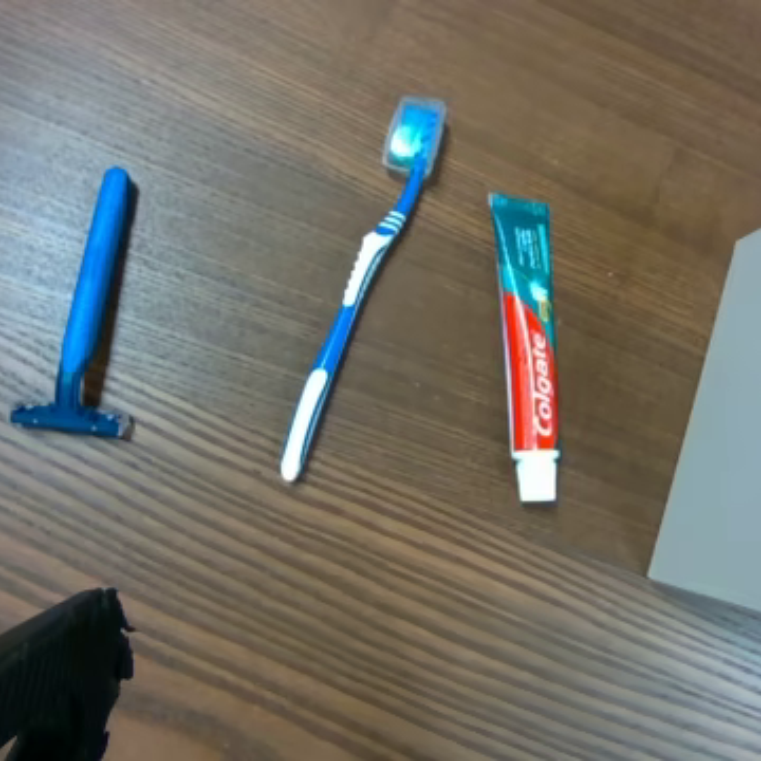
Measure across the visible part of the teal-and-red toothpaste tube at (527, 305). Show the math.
Real span ≈ 14.2 cm
Endpoints: (518, 199), (545, 502)
Span in the image = √((545 - 518)² + (502 - 199)²) = 304 px
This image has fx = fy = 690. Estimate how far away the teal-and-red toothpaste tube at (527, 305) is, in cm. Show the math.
Depth = focal length × real span / span in the image = 690 × 14.2 / 304 = 32.2 cm
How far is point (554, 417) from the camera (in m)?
0.308
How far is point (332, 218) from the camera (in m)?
0.317
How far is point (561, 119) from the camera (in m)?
0.350
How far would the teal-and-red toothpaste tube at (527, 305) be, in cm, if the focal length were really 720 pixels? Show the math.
Depth = focal length × real span / span in the image = 720 × 14.2 / 304 = 33.6 cm
